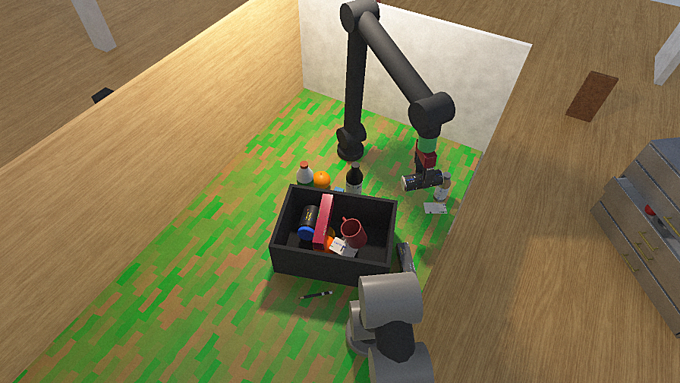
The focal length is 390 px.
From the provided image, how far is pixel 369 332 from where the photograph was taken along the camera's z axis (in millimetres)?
1075

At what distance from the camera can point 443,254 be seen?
2.176m

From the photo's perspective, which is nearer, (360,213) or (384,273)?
(384,273)

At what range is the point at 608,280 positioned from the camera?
2.099 metres

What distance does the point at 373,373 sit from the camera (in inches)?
32.45

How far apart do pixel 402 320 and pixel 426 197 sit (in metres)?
0.835

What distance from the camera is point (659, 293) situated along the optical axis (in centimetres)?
196.8

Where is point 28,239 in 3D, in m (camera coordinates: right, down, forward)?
(-0.789, 0.122, 0.997)

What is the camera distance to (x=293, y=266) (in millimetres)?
1293

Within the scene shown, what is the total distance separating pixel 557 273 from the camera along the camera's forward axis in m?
2.121

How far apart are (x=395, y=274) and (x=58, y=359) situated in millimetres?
1048

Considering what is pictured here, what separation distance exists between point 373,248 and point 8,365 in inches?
44.12

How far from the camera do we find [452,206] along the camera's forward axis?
5.081 ft

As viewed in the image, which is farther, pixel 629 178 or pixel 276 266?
pixel 629 178

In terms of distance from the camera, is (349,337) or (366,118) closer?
(349,337)

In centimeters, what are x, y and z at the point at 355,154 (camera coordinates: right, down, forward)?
(6.6, -15.6, 166.6)

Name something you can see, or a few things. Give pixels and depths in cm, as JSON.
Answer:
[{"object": "card", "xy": [342, 248], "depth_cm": 129.7}, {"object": "can", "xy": [417, 181], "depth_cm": 127.6}, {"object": "bottle", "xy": [442, 189], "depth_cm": 150.1}, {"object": "box", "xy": [323, 222], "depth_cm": 127.0}]

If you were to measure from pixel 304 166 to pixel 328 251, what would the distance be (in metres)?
0.326
